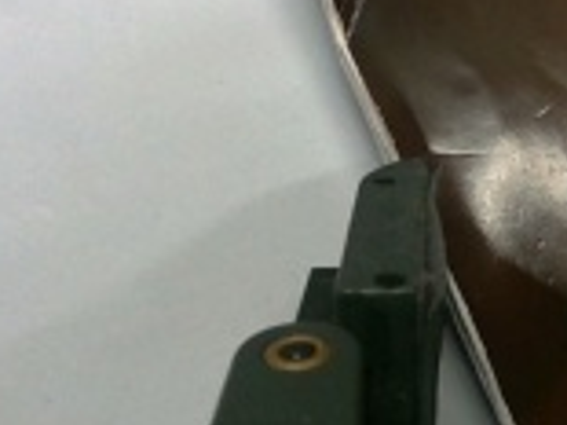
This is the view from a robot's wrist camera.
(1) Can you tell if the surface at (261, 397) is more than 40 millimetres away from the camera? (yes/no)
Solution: yes
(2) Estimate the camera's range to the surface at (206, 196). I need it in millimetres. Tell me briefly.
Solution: Relative to the camera, the surface at (206, 196) sits at a depth of 124 millimetres.
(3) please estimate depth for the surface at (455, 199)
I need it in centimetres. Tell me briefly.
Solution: The camera is separated from the surface at (455, 199) by 10.6 centimetres.
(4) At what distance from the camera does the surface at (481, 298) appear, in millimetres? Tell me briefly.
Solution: From the viewpoint of this photo, the surface at (481, 298) is 101 millimetres away.
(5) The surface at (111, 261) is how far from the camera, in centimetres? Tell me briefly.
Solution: From the viewpoint of this photo, the surface at (111, 261) is 11.8 centimetres away.
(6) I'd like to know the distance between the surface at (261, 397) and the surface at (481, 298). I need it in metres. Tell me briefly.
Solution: The Euclidean distance from the surface at (261, 397) to the surface at (481, 298) measures 0.044 metres.
